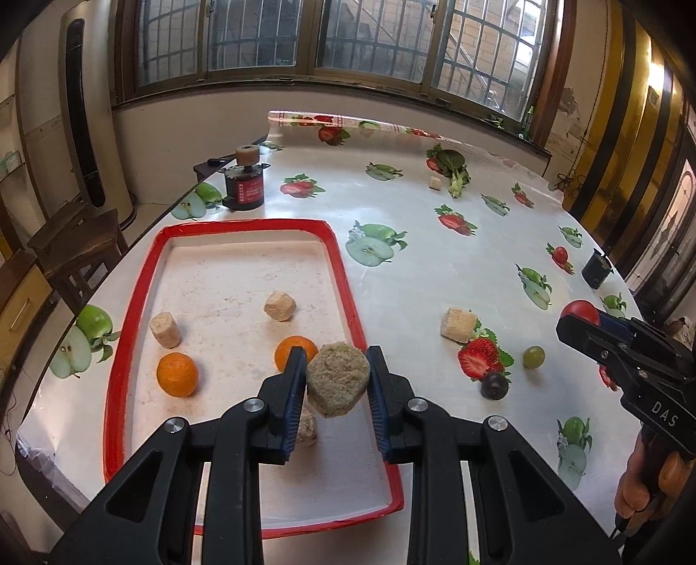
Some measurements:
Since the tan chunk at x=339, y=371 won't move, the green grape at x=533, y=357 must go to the left in the image to meet it.
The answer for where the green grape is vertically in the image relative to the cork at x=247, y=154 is down.
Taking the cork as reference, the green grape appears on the right side in the photo.
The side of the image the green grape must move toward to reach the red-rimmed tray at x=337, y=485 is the left.
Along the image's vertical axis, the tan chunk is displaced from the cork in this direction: down.
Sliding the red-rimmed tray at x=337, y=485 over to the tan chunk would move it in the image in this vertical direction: up.
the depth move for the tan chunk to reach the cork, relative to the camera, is farther
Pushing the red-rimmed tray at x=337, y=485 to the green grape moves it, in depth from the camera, farther
